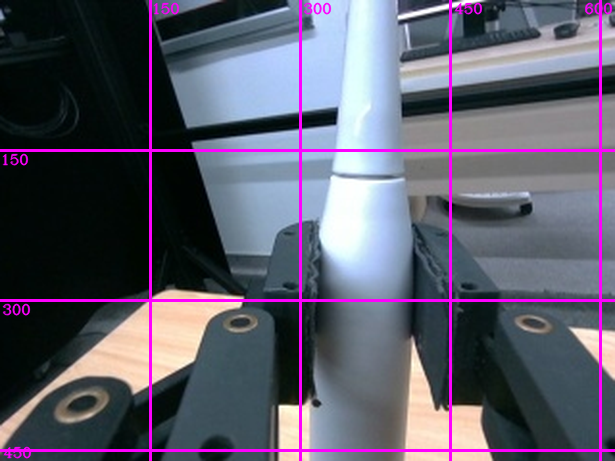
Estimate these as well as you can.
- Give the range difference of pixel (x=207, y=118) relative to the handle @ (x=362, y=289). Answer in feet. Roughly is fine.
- ~5 ft
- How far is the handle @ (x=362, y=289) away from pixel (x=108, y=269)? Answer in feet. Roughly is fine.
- ~5 ft
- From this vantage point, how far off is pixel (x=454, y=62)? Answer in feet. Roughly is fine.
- ~4 ft
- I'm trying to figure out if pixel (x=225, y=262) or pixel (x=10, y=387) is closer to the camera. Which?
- pixel (x=10, y=387)
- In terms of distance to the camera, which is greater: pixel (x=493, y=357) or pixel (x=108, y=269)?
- pixel (x=108, y=269)
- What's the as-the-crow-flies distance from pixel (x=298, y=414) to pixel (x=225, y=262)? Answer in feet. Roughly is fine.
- ~4 ft
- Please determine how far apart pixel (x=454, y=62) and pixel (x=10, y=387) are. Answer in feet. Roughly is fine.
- ~5 ft
